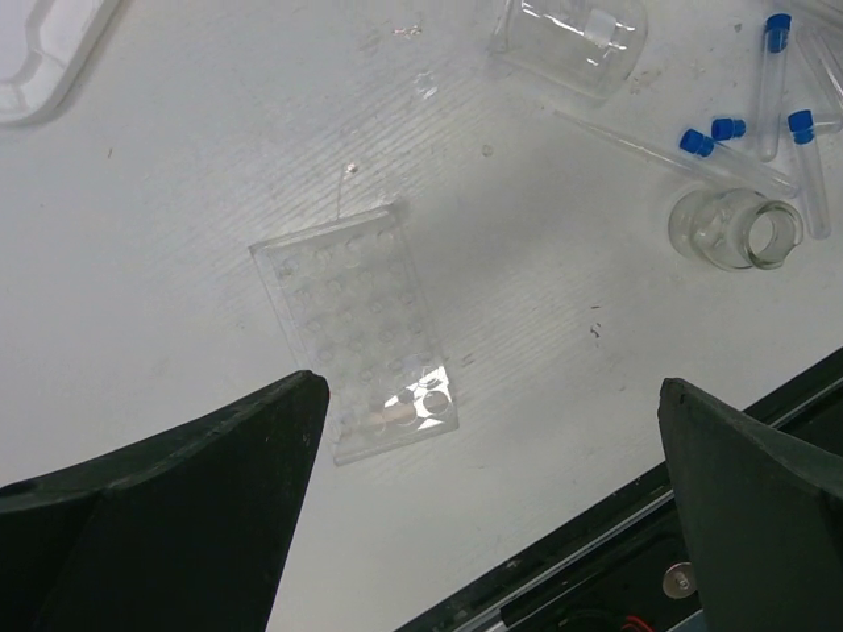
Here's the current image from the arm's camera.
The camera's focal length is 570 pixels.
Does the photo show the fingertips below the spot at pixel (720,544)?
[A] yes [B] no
[B] no

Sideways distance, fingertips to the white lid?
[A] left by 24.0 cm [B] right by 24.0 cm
[A] left by 24.0 cm

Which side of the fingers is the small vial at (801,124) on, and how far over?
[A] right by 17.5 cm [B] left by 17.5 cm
[A] right by 17.5 cm

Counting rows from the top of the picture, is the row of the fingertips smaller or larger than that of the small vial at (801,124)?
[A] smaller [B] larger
[B] larger

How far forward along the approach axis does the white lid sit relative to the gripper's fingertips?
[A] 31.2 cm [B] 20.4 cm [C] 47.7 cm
[B] 20.4 cm

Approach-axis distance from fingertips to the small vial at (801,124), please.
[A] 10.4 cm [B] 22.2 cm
[B] 22.2 cm

